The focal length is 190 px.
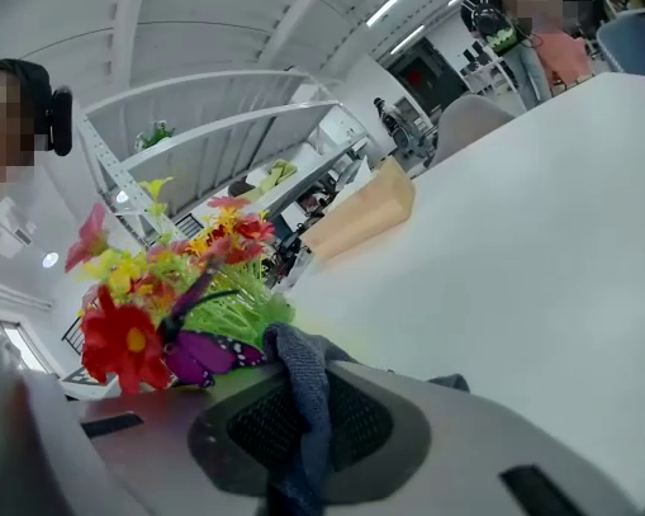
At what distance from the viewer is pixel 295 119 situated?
1314 millimetres

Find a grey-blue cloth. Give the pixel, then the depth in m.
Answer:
(302, 394), 0.077 m

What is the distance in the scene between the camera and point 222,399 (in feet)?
0.192

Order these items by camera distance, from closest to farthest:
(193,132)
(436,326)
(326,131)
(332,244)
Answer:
(436,326) < (332,244) < (193,132) < (326,131)

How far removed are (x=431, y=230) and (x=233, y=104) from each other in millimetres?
1716

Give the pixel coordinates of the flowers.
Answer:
(157, 293)

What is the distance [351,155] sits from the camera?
2133 mm

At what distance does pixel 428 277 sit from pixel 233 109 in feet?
5.943

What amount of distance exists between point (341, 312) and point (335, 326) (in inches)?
0.86

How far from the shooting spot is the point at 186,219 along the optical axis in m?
5.808

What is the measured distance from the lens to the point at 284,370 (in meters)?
0.085

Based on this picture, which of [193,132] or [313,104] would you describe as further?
[313,104]

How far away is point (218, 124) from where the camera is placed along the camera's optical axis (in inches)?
27.41

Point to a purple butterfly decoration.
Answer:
(200, 359)

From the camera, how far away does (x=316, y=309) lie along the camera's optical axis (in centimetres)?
29.6

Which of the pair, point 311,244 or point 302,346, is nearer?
point 302,346

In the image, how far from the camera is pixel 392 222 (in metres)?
0.300

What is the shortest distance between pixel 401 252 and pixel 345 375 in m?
0.191

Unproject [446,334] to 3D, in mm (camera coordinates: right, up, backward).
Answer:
(89, -53, -118)

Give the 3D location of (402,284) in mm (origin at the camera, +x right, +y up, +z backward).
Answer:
(85, -28, -193)
